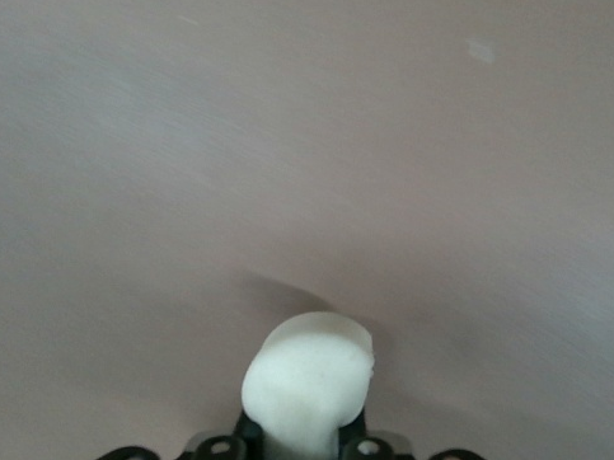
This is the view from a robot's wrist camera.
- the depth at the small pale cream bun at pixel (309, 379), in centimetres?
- 12.8 centimetres
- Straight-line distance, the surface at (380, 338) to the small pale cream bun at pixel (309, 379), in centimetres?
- 4.1 centimetres
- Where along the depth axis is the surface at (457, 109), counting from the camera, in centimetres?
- 15.7 centimetres
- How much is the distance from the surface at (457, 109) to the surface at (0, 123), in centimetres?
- 14.9 centimetres
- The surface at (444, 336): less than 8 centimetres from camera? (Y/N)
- N
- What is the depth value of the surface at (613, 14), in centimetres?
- 15.3 centimetres
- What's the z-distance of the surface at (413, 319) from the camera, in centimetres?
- 16.0 centimetres
